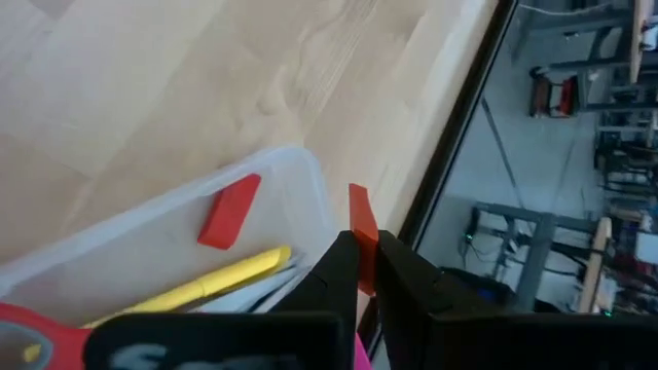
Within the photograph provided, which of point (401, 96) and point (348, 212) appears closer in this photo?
point (348, 212)

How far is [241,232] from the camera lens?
21.1 centimetres

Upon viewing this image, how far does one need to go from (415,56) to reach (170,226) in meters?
0.263

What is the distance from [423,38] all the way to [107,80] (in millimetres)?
274

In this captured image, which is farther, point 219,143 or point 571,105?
point 571,105

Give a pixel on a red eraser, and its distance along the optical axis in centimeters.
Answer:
(361,222), 10.6 centimeters

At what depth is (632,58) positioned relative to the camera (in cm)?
226.6

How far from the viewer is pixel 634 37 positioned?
2.163m

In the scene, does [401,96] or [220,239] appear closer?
[220,239]

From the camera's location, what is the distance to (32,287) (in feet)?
0.469

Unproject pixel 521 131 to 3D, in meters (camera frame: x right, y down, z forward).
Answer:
(1.769, -0.515, 3.060)

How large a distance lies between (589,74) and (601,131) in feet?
6.960

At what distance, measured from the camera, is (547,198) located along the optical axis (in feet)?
12.810

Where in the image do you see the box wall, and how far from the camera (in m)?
(298,163), 0.238 m

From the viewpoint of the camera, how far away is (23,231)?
0.138 metres

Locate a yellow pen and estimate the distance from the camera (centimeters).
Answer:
(222, 280), 19.3 centimeters

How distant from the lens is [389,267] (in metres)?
0.080

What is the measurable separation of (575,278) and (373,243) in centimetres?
300.4

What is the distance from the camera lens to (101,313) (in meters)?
0.163

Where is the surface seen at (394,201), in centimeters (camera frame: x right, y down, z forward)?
(6.3, 1.5, 32.8)
